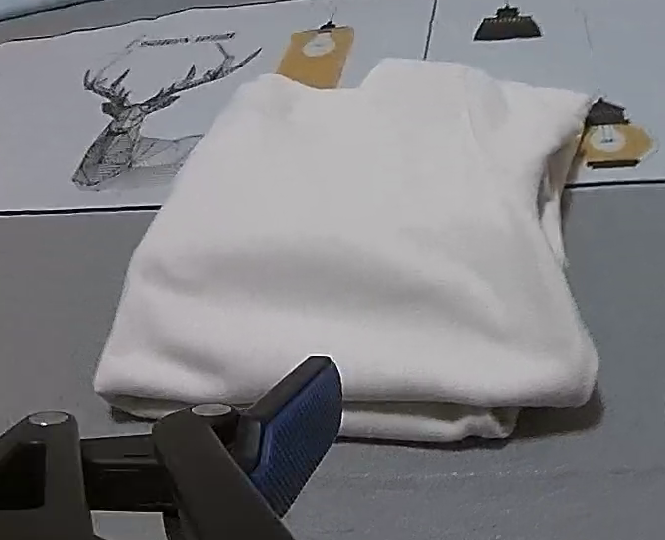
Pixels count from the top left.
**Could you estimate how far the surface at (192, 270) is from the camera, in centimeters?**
Approx. 38.8 cm

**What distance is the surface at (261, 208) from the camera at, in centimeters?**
Approx. 39.8 cm

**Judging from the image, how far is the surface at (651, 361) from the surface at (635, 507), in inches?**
Approx. 3.2 in

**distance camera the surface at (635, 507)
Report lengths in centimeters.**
Approx. 28.5 cm

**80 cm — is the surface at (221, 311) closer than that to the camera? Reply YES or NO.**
YES

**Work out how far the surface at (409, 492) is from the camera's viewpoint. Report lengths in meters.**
Approx. 0.319 m

